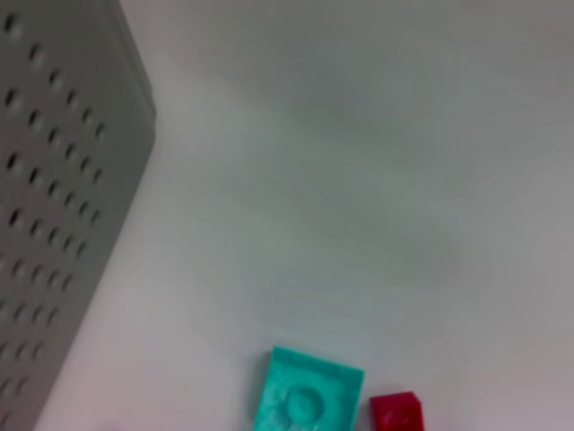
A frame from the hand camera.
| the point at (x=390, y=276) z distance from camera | 19.7 cm |
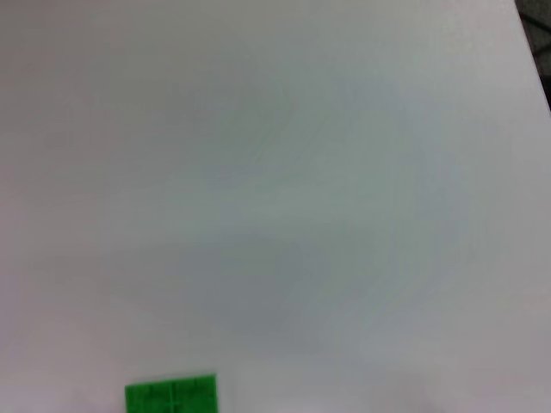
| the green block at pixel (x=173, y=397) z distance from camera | 19.3 cm |
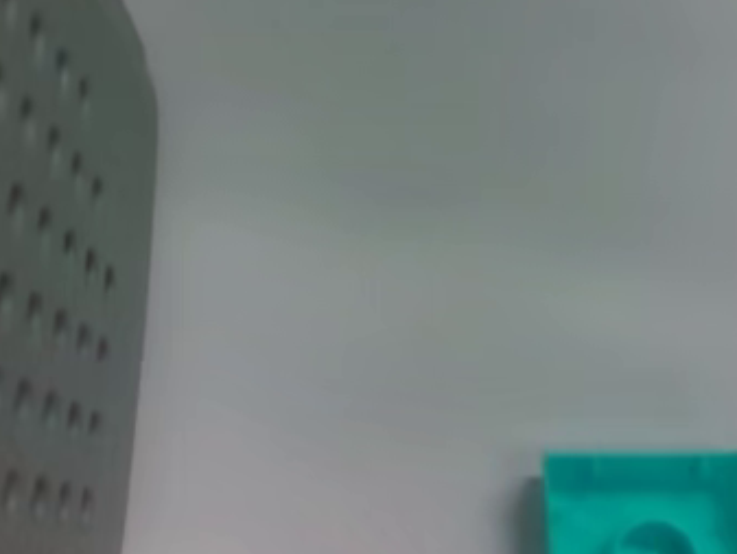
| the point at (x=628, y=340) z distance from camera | 21.5 cm |
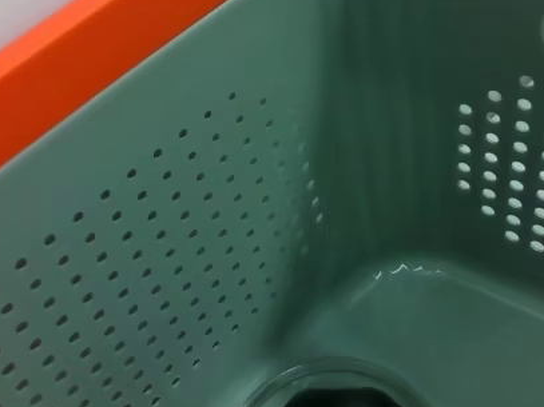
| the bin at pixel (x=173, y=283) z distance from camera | 27.4 cm |
